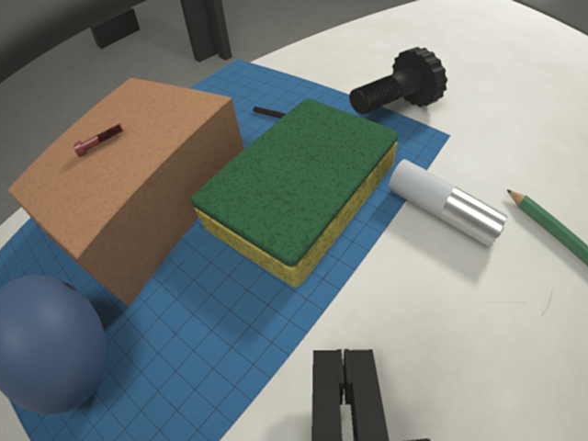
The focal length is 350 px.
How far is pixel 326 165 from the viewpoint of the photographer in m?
0.186

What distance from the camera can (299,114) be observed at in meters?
0.217

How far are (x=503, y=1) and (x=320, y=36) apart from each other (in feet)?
1.362

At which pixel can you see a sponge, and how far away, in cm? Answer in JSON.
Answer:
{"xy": [297, 187], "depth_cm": 17.9}

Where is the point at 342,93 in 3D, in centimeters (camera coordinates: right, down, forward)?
(3.9, -10.7, 27.7)

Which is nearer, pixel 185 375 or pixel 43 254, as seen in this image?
pixel 185 375

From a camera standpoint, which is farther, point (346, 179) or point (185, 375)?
point (346, 179)

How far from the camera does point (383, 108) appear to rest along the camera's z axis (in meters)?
0.260

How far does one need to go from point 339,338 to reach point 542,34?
0.531m

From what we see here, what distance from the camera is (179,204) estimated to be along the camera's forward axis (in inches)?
7.40

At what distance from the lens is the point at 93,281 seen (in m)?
0.188

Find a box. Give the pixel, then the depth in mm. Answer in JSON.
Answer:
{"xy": [130, 179], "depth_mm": 159}

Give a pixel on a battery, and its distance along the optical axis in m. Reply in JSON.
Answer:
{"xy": [447, 202], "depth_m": 0.176}

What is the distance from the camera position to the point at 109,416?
0.139m

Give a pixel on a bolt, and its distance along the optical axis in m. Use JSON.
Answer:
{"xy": [96, 140], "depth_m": 0.174}

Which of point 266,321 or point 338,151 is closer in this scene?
point 266,321

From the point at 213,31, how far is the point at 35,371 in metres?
2.290

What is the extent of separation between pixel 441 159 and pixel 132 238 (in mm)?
200

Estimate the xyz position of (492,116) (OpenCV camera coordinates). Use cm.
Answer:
(16.7, -8.9, 25.0)

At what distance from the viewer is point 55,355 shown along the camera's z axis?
109mm

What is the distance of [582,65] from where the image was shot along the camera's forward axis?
31.6cm

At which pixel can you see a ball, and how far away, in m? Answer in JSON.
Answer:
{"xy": [43, 344], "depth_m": 0.107}

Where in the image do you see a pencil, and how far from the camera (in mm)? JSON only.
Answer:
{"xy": [586, 256], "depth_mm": 156}
